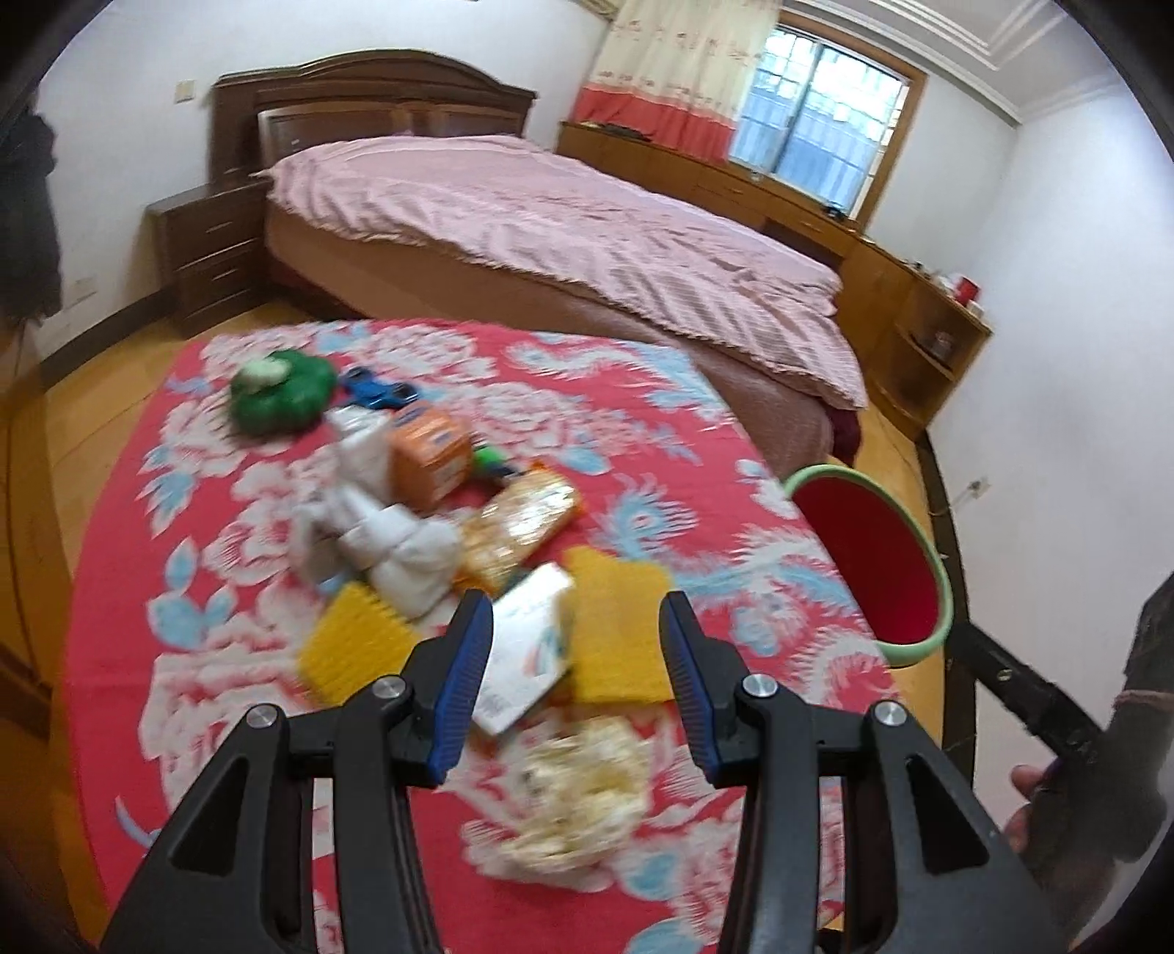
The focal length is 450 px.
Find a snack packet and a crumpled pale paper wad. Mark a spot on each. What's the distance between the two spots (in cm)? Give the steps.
Snack packet: at (525, 525), depth ≈ 25.7 cm
Crumpled pale paper wad: at (580, 786), depth ≈ 15.4 cm
Difference in the image plane ≈ 10.4 cm
Depth difference = 25.7 - 15.4 = 10.3 cm
Distance = √(difference in the image plane² + depth difference²) = √(10.4² + 10.3²) = 14.6 cm
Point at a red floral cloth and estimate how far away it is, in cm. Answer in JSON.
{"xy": [221, 514], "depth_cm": 21.9}
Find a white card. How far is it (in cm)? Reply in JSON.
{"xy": [525, 646], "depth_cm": 20.7}
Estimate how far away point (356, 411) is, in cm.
21.8
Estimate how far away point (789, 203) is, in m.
2.320
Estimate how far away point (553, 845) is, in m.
0.134
